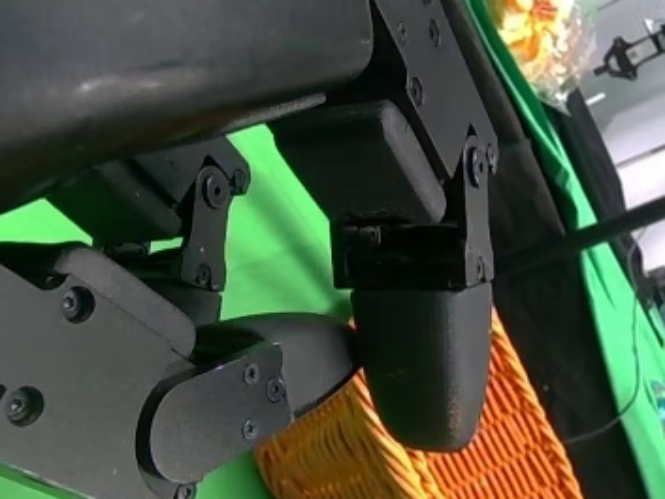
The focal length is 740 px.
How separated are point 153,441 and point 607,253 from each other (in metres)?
1.014

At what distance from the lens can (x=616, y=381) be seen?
0.902 m

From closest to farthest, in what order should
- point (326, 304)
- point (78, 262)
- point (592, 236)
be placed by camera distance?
point (78, 262), point (326, 304), point (592, 236)

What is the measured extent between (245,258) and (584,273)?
0.612m

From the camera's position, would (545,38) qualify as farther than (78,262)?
Yes

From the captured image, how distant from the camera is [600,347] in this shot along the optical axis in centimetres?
89.6

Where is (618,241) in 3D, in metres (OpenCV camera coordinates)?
(0.442, -0.012, 1.115)

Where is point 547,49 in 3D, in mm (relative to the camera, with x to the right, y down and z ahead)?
(266, -247, 910)

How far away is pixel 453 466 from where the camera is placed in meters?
0.447

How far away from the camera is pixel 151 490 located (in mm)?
96

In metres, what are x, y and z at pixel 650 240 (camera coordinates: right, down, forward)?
(0.875, -0.026, 1.978)

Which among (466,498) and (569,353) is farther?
(569,353)

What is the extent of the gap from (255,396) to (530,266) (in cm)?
79.9

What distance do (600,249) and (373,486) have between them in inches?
30.04

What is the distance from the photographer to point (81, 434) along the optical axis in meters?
0.088

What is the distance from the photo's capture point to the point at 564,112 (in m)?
1.036

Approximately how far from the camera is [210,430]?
10.3cm

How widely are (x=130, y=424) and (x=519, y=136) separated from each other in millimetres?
818

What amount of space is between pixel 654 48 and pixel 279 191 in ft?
3.885

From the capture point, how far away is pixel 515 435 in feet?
1.443

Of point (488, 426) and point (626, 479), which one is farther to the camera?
point (626, 479)

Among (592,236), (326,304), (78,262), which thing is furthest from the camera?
(592,236)

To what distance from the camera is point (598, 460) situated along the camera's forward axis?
0.920m
